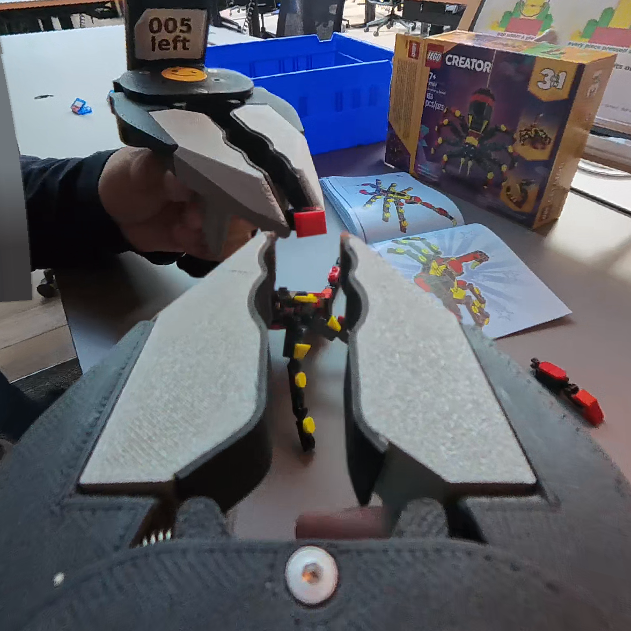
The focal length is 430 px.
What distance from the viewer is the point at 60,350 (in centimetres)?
130.1

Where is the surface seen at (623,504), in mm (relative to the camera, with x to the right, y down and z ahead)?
(44, 26, 65)

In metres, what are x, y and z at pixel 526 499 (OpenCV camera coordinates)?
(0.030, 0.026, 0.065)

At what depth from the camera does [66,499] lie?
6.3cm

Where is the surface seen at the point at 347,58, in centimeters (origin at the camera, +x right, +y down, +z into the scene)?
(4.8, -39.3, 61.9)

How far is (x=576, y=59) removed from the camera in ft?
1.01

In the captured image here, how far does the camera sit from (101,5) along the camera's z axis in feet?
8.55

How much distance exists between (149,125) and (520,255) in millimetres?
307

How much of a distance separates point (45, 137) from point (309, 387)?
0.60 meters

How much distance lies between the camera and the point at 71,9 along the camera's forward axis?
2.48 metres

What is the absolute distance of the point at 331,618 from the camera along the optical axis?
1.96 inches

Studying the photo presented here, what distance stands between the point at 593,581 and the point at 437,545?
20 mm

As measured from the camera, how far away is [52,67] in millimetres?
987

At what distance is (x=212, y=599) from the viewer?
5.1 cm

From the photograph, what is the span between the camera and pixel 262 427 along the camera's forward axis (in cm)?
7.7

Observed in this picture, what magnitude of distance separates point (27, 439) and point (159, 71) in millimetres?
236

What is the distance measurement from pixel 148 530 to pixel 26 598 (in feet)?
0.05
